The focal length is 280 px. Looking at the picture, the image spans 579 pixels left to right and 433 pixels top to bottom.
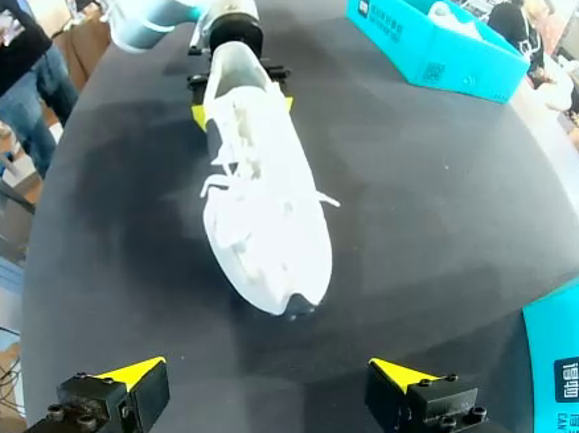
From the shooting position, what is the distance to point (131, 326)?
227 millimetres

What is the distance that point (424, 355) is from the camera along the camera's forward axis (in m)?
0.23

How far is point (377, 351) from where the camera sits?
229 mm

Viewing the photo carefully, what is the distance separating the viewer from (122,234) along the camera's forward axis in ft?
0.91

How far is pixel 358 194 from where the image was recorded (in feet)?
1.03

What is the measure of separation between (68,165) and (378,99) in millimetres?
502

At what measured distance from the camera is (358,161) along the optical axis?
0.34 m

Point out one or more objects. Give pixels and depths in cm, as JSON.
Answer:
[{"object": "shoe", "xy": [262, 221], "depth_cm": 21.6}]

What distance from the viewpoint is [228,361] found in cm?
22.0

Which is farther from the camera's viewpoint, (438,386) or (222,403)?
(222,403)

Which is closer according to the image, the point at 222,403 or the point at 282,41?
the point at 222,403

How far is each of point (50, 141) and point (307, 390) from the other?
1218mm

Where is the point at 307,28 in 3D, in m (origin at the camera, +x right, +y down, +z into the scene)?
(0.051, -0.449, 0.547)

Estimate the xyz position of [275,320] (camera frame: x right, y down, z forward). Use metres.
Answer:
(-0.012, 0.094, 0.241)

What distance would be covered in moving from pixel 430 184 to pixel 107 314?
41.1 centimetres

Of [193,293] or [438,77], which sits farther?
[438,77]

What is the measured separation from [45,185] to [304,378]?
0.46 m

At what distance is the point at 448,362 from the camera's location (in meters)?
0.22
